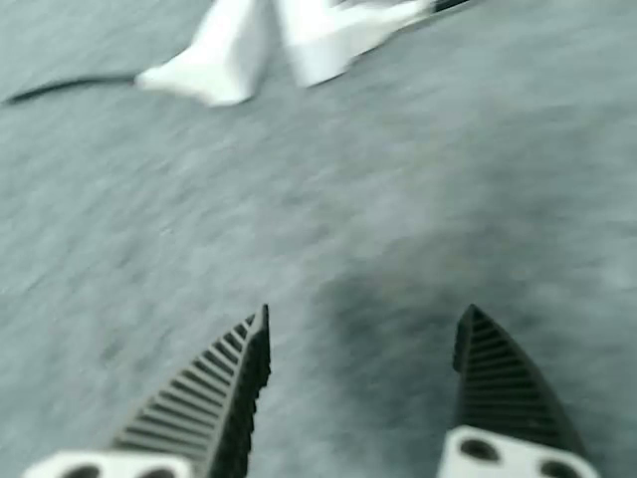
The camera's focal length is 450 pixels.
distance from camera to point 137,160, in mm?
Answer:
185 mm
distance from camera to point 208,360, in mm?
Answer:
102 mm
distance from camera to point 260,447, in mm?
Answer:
144 mm
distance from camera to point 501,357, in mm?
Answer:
101 mm
